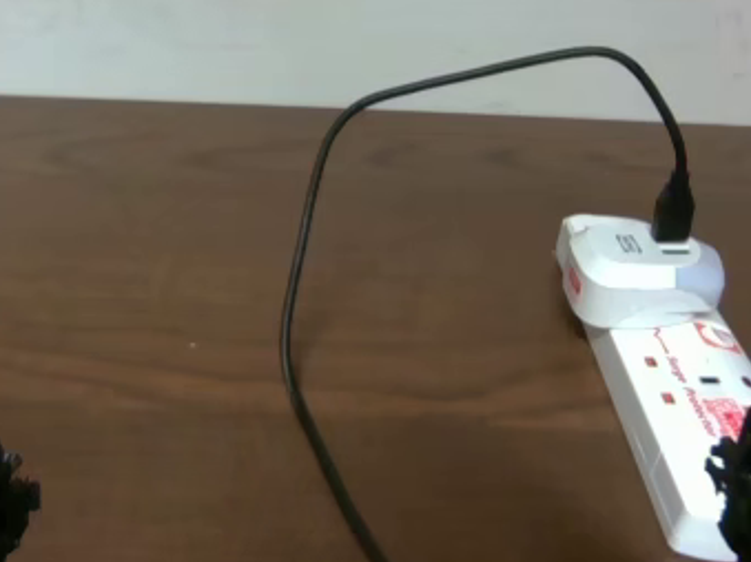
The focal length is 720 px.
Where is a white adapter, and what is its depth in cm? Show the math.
Pixel: (643, 286)
Edges: (613, 404), (743, 352)
Span in pixels = √((743 - 613)² + (404 - 352)²) = 140 px
Physical span ≈ 6.2 cm
Distance = focal length · physical span / span in pixels = 720 · 6.2 / 140 = 31.9 cm
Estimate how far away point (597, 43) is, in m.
0.580
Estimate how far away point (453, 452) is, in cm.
30.2
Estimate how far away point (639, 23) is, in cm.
57.3
